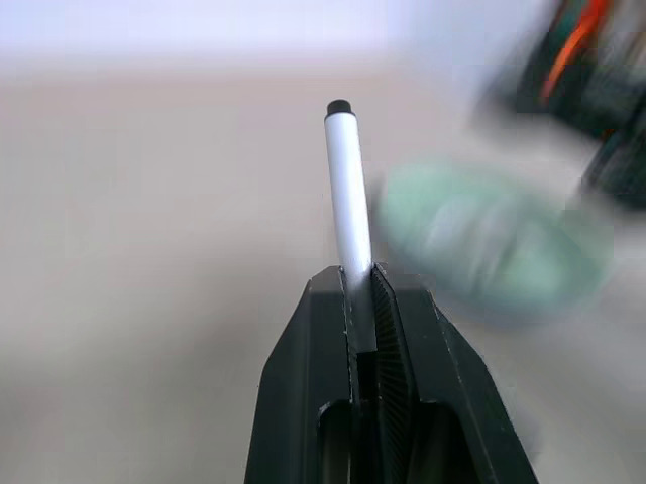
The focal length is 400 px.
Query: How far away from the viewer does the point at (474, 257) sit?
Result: Roughly 325 millimetres
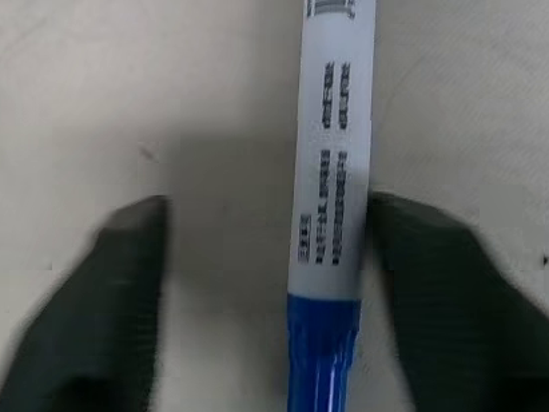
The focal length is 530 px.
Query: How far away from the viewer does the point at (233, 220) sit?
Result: Roughly 107 millimetres
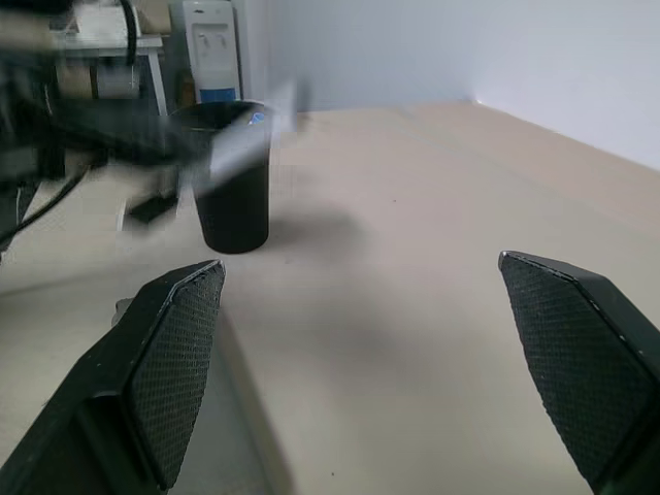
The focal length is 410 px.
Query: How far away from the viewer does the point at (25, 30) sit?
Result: Roughly 175 millimetres
